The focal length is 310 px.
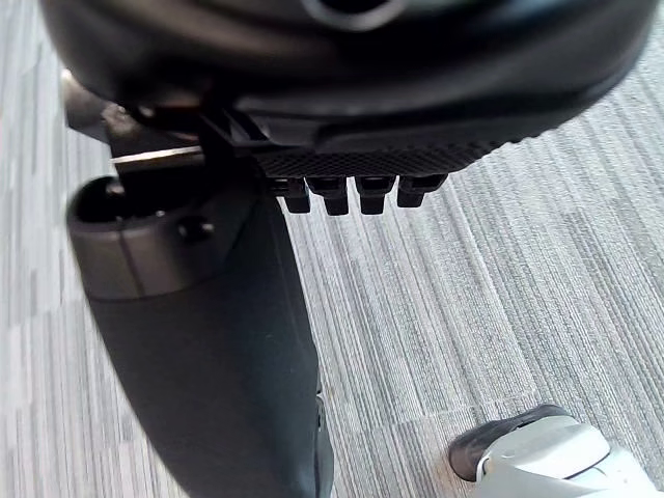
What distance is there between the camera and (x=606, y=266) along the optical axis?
1.648 ft

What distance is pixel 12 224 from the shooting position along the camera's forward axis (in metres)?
1.02

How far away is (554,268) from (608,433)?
253mm

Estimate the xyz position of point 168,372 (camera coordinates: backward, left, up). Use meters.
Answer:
(-0.048, 0.026, -0.018)

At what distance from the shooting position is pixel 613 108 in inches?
21.34

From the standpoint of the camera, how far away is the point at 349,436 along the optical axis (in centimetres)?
56.3

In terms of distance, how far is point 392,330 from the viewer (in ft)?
1.90

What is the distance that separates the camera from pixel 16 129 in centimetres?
114.3

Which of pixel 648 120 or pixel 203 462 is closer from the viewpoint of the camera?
pixel 203 462

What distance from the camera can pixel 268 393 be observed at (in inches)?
2.19

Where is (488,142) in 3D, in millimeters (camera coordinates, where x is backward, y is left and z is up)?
(-64, -30, 22)

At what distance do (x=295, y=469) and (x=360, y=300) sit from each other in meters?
0.55

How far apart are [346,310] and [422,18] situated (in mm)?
590

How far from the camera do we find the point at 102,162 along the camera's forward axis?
93.5 cm

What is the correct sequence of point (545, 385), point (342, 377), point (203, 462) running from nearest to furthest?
1. point (203, 462)
2. point (545, 385)
3. point (342, 377)

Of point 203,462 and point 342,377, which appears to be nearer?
point 203,462

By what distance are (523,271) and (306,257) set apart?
404 mm

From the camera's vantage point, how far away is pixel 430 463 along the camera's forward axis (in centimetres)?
51.7

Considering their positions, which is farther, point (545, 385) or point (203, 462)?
point (545, 385)

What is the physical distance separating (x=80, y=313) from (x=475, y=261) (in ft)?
3.25

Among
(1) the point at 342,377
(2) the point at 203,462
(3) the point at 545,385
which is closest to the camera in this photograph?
(2) the point at 203,462

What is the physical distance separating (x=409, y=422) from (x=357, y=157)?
1.879ft

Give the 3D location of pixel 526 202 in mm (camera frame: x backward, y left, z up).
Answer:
(-556, -326, 87)
